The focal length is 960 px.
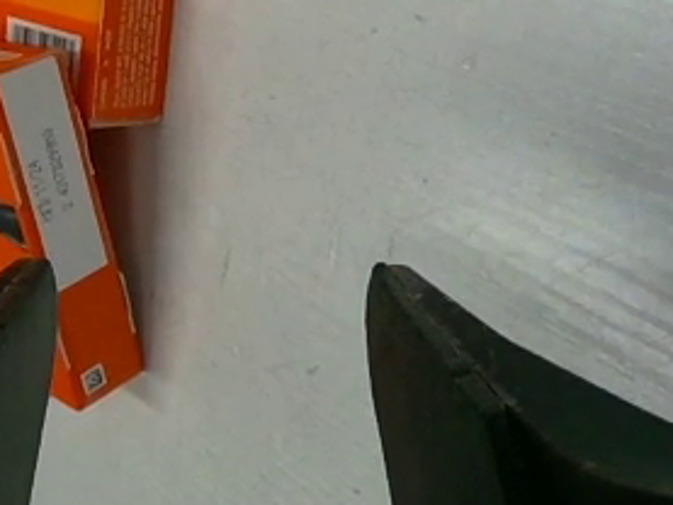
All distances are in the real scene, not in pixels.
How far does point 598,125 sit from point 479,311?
4.6 centimetres

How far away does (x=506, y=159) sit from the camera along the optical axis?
0.630 ft

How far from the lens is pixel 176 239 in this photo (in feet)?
0.852

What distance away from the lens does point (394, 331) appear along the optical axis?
0.127m

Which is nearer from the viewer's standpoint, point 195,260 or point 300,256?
point 300,256

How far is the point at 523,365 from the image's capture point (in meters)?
0.103

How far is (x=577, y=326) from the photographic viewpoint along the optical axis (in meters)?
0.189

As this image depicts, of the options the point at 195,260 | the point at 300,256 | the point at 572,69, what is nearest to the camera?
the point at 572,69

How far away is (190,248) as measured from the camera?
25.6cm

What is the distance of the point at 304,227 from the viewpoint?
0.228 m

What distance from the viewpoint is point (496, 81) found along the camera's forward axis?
0.190m

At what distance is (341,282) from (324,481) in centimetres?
5.0

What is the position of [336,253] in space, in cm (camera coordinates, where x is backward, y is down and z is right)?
(-22.4, 0.0, -0.1)

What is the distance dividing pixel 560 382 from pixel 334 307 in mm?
130

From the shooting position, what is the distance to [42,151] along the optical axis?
23.0 cm

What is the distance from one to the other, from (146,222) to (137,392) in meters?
0.052

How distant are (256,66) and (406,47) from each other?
4.5 centimetres

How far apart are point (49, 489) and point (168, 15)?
6.68 inches

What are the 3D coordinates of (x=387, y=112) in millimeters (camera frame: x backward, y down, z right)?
(-208, -30, 11)

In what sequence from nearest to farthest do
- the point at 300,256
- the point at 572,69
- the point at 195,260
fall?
the point at 572,69 → the point at 300,256 → the point at 195,260

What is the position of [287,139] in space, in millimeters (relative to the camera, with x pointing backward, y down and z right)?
(-228, -27, -12)

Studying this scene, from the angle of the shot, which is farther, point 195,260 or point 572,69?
point 195,260
